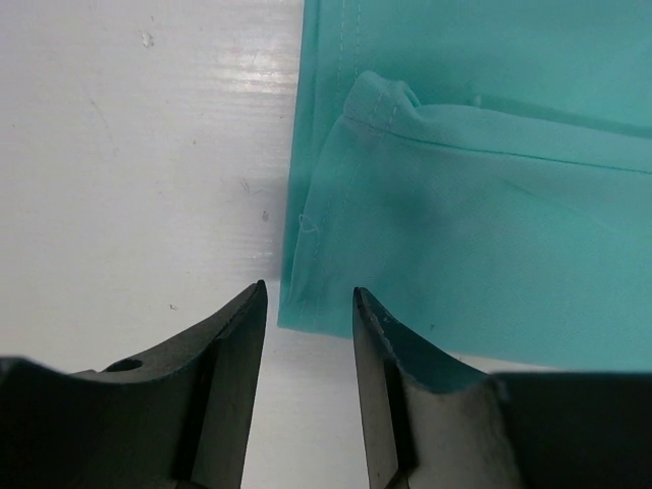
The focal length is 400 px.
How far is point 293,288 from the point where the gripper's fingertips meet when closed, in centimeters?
3.3

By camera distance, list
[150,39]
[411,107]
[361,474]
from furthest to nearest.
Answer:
[361,474] → [150,39] → [411,107]

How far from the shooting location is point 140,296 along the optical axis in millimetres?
190

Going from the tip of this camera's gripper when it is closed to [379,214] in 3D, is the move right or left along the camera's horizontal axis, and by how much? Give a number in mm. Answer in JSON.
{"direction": "right", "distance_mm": 29}

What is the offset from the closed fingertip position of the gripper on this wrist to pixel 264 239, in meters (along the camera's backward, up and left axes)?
(-0.028, 0.021, 0.021)

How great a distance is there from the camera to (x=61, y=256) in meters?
0.18

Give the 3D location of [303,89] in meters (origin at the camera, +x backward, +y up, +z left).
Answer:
(-0.154, 0.061, 0.008)

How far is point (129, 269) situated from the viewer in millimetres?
185

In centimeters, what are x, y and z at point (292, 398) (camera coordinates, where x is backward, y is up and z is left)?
(-20.6, -7.9, 1.6)

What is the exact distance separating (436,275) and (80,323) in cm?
17.4

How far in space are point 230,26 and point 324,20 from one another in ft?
0.12

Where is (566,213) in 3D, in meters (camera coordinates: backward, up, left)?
(-0.166, 0.014, -0.102)

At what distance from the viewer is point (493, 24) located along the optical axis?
5.65 inches

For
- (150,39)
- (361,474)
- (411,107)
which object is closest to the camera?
(411,107)

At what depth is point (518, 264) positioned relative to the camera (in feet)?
0.57

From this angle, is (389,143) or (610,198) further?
(610,198)

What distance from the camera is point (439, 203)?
16.1 centimetres

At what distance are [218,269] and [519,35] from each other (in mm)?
153

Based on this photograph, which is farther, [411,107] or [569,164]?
[569,164]

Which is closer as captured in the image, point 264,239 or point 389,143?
point 389,143

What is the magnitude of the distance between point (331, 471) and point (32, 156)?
8.51 inches

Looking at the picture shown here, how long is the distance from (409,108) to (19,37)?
0.15 m

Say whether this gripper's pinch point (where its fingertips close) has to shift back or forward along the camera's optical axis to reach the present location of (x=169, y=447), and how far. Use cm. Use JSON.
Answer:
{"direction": "back", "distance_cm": 8.7}

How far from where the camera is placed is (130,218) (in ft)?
0.58

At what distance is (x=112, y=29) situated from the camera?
15.0 centimetres

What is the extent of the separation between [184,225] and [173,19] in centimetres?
8.1

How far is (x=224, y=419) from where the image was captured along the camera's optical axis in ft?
0.30
